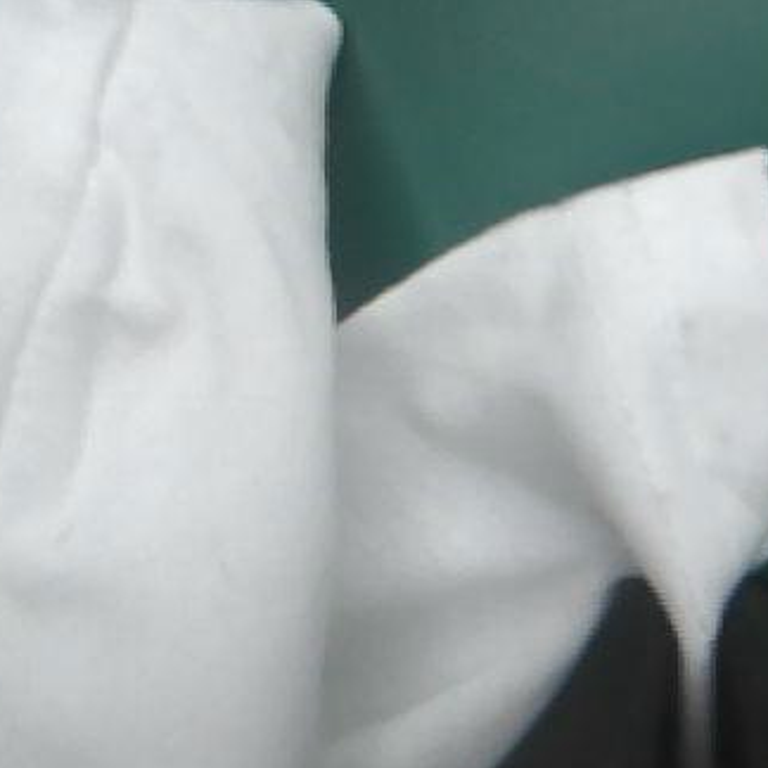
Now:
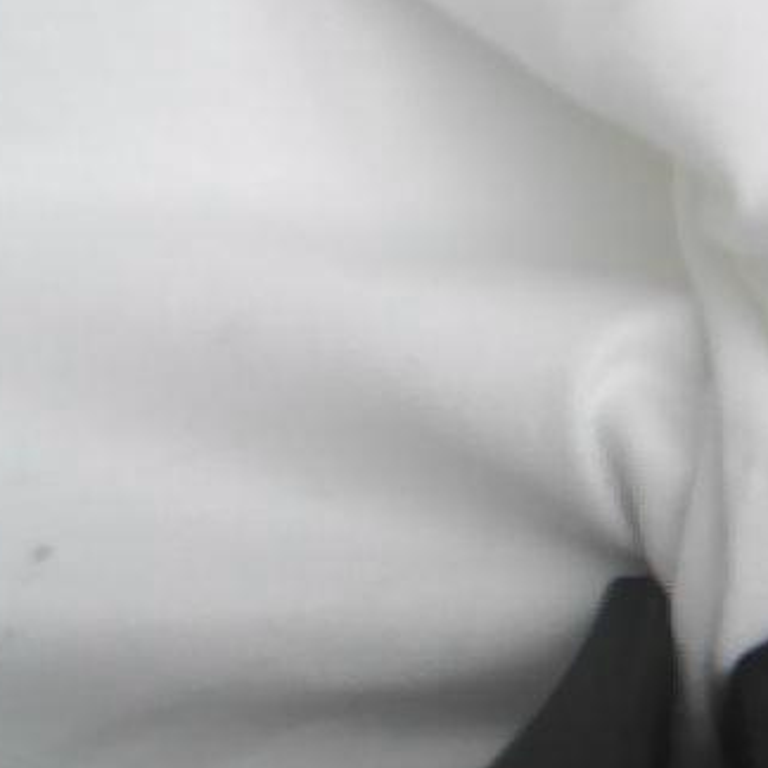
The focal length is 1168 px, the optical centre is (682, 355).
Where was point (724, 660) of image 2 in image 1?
on the gripper
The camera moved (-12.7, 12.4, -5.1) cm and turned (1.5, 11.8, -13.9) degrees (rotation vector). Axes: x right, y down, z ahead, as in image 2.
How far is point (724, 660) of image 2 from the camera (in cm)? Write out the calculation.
Same point in image 1: it moves with the camera, so can't triangulate
Depth ~ 10.2 cm
